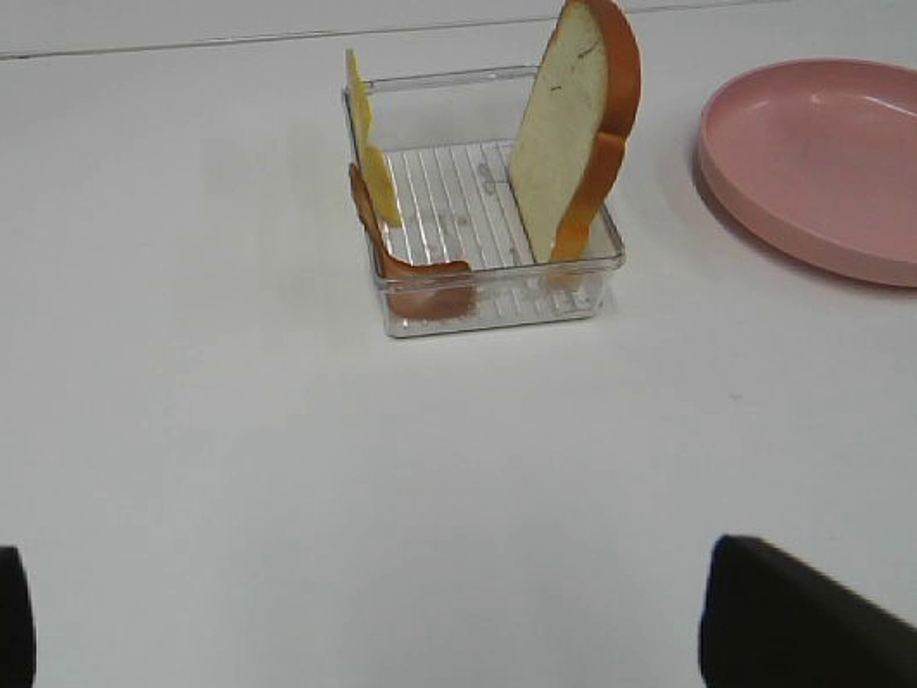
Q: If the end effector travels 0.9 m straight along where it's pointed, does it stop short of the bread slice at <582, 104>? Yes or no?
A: No
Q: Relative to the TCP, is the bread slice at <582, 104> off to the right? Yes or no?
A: Yes
